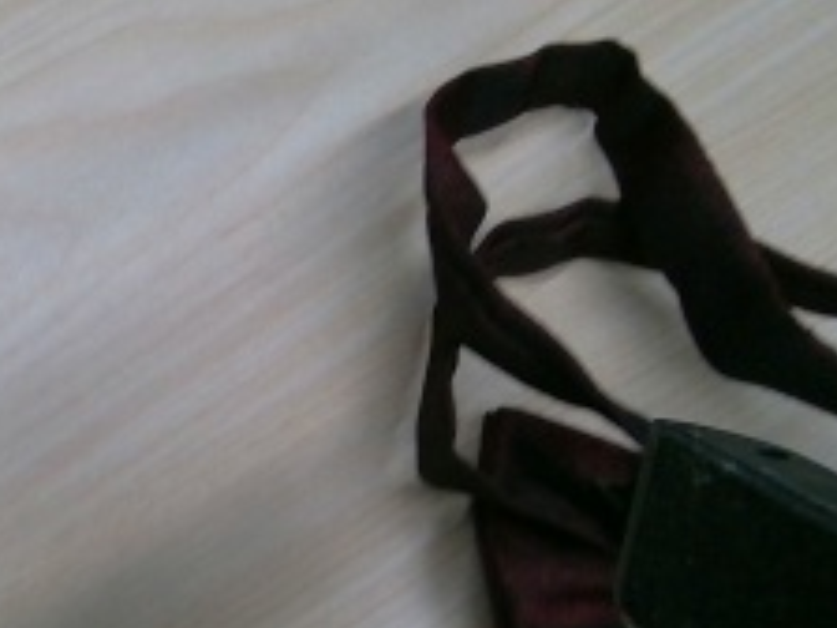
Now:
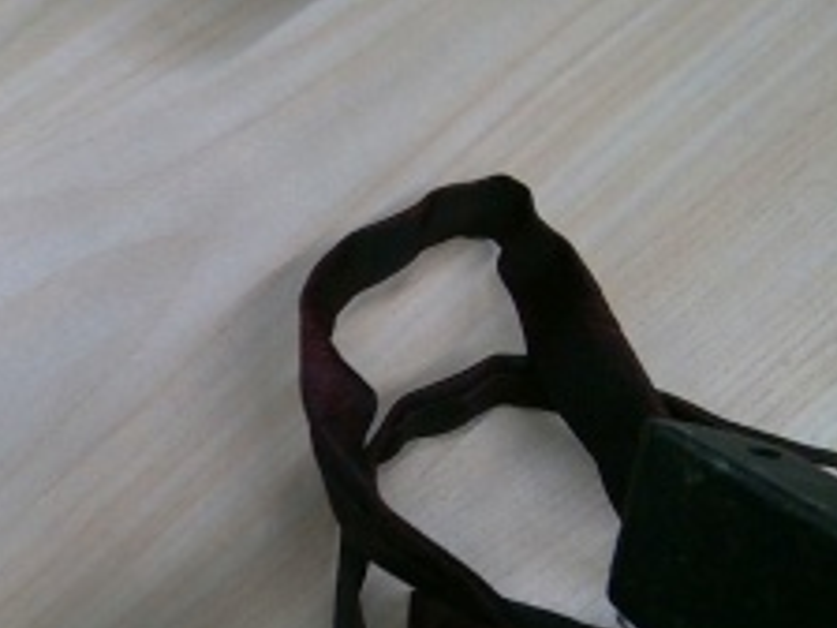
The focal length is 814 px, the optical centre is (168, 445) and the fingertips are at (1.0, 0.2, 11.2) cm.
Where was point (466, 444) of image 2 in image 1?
[549, 288]
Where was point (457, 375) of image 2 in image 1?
[555, 211]
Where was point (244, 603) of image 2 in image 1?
[330, 404]
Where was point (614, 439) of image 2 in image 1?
[708, 283]
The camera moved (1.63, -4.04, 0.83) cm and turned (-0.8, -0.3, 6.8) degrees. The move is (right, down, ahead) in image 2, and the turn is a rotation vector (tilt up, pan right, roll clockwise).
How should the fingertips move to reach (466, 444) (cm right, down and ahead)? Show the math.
In image 1: (549, 288)
Lens distortion: small
Without the rotation = (549, 288) rotated by (0.8, 0.3, -6.8) degrees = (533, 231)
Shift in y = 231 - 444 = -213 px
Pixels from centre = 231 - 445 = -214 px
Depth = (focal length * move down - pixels from centre * move ahead) / shift = (814 * (-4.04) - (-214) * 0.83) / (-213) = (-3288.56 - (-177.62)) / (-213) = -3110.94 / (-213) = 14.6 cm
Right of the camera = (x - centre x) * depth / focal length = (466 - 168) * 14.6 / 814 = 5.3 cm
Down from the camera = (y - centre y) * depth / focal length = (444 - 445) * 14.6 / 814 = 0.0 cm
From the fingertips = (right, down, depth) - fingertips = (5.3, 0.0, 14.6) - (1.0, 0.2, 11.2) = (4.3, -0.2, 3.4) cm
Between the fingers? no
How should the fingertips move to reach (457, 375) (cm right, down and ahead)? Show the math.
In image 1: (555, 211)
Lens distortion: small
Without the rotation = (555, 211) rotated by (0.8, 0.3, -6.8) degrees = (531, 153)
Shift in y = 153 - 375 = -222 px
Pixels from centre = 153 - 445 = -292 px
Depth = (focal length * move down - pixels from centre * move ahead) / shift = (814 * (-4.04) - (-292) * 0.83) / (-222) = (-3288.56 - (-242.36)) / (-222) = -3046.2 / (-222) = 13.7 cm
Right of the camera = (x - centre x) * depth / focal length = (457 - 168) * 13.7 / 814 = 4.9 cm
Down from the camera = (y - centre y) * depth / focal length = (375 - 445) * 13.7 / 814 = -1.2 cm
From the fingertips = (right, down, depth) - fingertips = (4.9, -1.2, 13.7) - (1.0, 0.2, 11.2) = (3.9, -1.4, 2.5) cm
Between the fingers? no
